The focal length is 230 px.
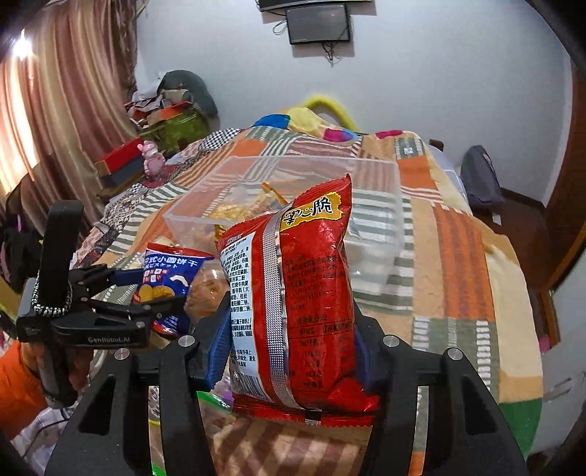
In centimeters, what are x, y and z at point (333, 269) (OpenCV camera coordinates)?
(1.7, 1.0, 8.2)

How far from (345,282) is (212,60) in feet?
6.379

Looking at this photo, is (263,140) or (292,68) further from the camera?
(292,68)

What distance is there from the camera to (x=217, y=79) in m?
1.379

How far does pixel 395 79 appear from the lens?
103.6 cm

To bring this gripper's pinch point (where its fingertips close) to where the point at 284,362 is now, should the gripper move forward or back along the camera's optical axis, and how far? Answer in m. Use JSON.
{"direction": "back", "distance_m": 0.048}

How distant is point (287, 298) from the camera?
0.088 metres

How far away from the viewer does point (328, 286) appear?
8.1 centimetres

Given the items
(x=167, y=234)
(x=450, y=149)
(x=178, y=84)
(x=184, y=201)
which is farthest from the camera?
(x=178, y=84)

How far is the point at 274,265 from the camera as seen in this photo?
0.095 m

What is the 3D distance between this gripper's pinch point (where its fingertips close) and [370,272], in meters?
0.095

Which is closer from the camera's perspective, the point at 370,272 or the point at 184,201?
the point at 370,272

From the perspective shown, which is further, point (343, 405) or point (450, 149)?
point (450, 149)

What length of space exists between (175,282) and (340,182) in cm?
17.4

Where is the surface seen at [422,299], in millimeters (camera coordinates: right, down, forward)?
(133, 55, 188)

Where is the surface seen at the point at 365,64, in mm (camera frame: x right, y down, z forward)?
(499, -1129, 1040)

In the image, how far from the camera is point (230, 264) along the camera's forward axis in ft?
0.362

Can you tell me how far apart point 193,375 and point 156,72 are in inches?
94.63

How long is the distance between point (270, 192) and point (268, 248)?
213mm

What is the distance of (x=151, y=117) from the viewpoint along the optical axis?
1.273 metres

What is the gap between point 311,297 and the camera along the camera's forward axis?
3.26 inches

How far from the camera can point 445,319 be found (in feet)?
0.542

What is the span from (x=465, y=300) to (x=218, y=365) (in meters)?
0.228

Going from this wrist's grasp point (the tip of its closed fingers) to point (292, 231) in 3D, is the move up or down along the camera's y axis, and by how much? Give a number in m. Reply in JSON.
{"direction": "up", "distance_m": 0.041}

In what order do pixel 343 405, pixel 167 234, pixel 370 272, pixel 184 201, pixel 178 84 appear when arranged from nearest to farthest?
pixel 343 405 → pixel 370 272 → pixel 184 201 → pixel 167 234 → pixel 178 84

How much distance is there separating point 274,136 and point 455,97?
1.298 meters

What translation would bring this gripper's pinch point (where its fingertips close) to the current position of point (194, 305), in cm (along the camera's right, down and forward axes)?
(-7.6, 1.4, 3.9)
